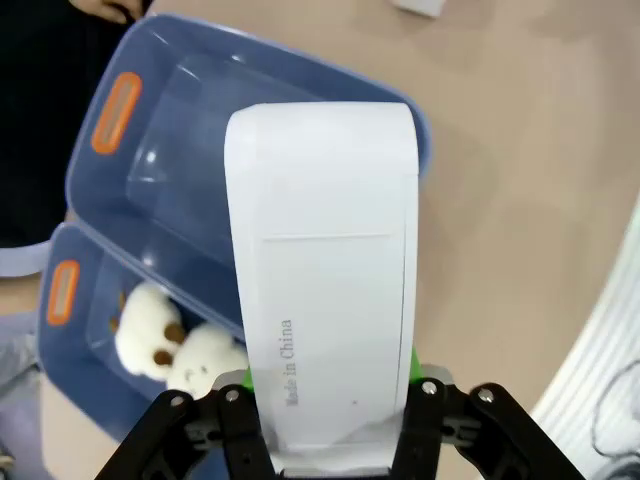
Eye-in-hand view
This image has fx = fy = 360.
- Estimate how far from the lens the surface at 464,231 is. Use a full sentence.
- Relative to the camera, the surface at 464,231 sits at a depth of 31.3 cm.
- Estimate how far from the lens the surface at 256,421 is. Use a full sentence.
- Relative to the camera, the surface at 256,421 sits at a depth of 9.2 cm.
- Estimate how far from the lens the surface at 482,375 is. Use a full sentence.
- Relative to the camera, the surface at 482,375 sits at a depth of 32.1 cm.
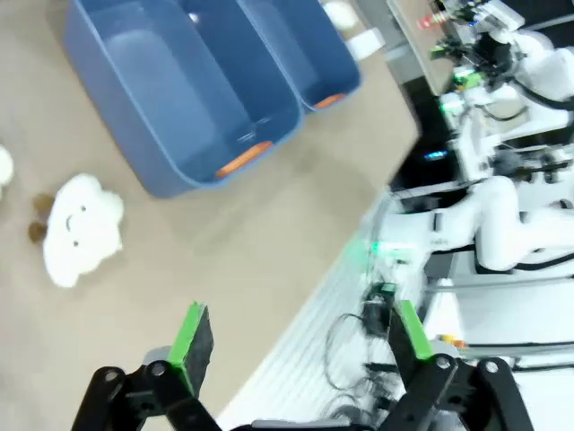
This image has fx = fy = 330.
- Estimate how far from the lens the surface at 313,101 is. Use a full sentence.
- Relative to the camera, the surface at 313,101 sits at a depth of 54.6 cm.
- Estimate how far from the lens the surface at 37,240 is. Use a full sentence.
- Relative to the camera, the surface at 37,240 sits at a depth of 23.8 cm.
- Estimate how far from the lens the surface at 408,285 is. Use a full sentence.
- Relative to the camera, the surface at 408,285 sits at a depth of 104.4 cm.
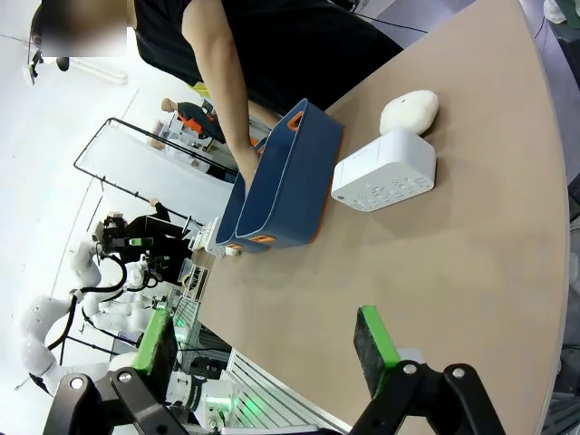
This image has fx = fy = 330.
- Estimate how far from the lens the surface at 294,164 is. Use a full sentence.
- Relative to the camera, the surface at 294,164 sits at a depth of 55.1 cm.
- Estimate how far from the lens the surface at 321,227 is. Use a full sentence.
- Relative to the camera, the surface at 321,227 sits at a depth of 56.5 cm.
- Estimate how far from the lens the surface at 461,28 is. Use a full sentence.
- Relative to the camera, the surface at 461,28 sits at a depth of 37.8 cm.
